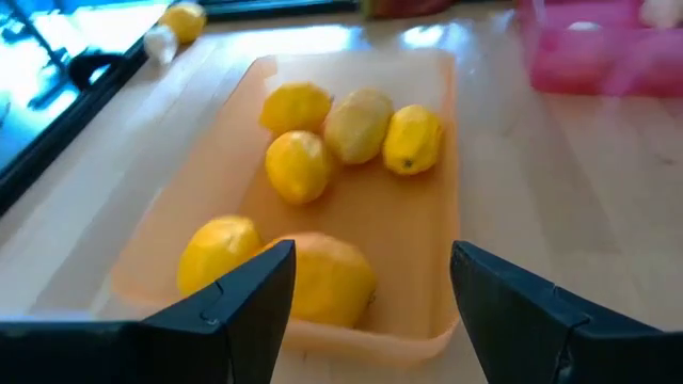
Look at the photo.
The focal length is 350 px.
the spot at pixel (664, 131) / the spot at pixel (607, 312) distance (cm): 33
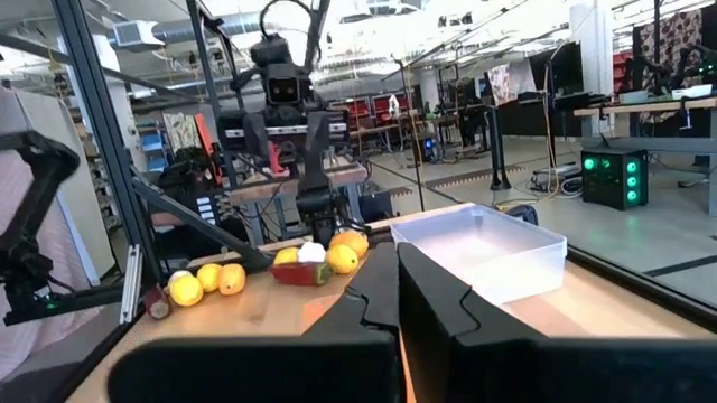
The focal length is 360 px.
the spot at pixel (113, 256) / the spot at pixel (268, 265) distance (cm): 375
